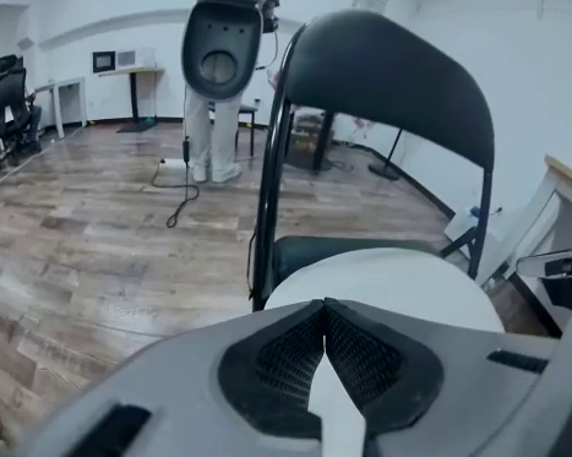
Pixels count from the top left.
Estimate depth: point (167, 300). Reply in plain English. Answer: Point (167, 300) sits about 579 mm away.
I want the one farther from the camera, point (368, 217) or point (176, 76). Reply in plain English. Answer: Point (176, 76) is deeper.
Tell me which of point (406, 49) and point (381, 223) is more distant from the lens. Reply in plain English. Answer: Looks like point (381, 223).
What's the camera's distance to point (287, 188)? Reply in plain English. Answer: It's 1246 mm away.
How far is point (349, 107) from where the picture was taken? Reply in plain English. Answer: It's about 190 mm away.
